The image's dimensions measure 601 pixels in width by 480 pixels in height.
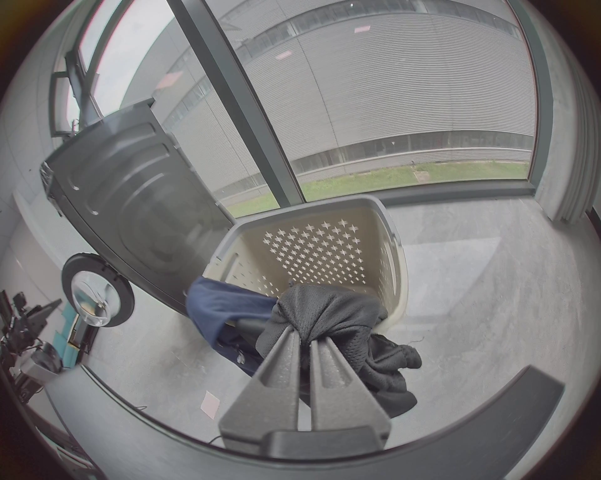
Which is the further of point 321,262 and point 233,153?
point 233,153

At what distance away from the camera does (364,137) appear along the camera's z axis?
0.623 m

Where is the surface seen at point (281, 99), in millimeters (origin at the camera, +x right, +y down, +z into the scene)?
(-82, -607, 565)

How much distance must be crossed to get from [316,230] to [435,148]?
2.366ft

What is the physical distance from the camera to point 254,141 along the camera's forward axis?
1.964ft

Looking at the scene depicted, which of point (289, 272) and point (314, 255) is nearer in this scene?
point (314, 255)

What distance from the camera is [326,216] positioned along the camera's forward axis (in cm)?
35.3

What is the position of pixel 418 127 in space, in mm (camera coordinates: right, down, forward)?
(502, -480, 512)

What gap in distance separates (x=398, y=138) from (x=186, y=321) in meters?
1.412

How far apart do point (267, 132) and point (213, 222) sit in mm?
466

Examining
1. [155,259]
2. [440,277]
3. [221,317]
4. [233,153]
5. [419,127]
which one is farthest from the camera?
[233,153]

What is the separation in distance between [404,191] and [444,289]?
511 millimetres

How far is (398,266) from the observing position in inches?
7.41

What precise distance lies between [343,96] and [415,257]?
692mm

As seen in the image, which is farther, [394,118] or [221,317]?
[394,118]

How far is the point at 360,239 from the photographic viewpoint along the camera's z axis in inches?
14.70

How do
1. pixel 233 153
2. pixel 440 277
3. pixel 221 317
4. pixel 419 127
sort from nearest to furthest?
pixel 221 317
pixel 440 277
pixel 419 127
pixel 233 153

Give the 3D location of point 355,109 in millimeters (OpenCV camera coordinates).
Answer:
(224, -536, 536)

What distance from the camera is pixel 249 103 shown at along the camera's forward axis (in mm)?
545

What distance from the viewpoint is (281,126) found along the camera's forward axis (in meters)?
0.664

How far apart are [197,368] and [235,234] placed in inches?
25.24

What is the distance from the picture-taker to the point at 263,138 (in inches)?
24.67

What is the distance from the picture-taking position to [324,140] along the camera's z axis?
677 millimetres
